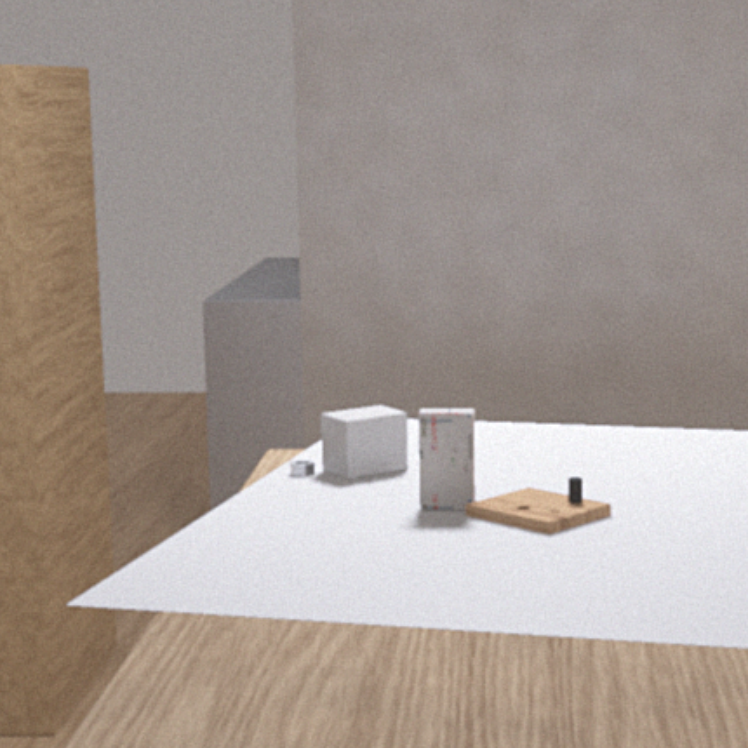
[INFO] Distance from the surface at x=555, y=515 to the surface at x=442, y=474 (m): 0.087 m
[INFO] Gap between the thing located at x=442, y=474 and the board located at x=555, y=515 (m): 0.005 m
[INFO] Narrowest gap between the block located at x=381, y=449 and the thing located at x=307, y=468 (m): 0.007 m
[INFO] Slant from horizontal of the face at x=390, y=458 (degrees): 90 degrees
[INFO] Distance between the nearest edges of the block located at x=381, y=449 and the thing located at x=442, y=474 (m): 0.090 m
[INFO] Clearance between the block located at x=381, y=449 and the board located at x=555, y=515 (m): 0.122 m
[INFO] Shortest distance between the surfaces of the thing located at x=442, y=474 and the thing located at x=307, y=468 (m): 0.120 m
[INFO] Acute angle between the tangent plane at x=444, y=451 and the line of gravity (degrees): 0 degrees
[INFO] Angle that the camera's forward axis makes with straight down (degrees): 80 degrees
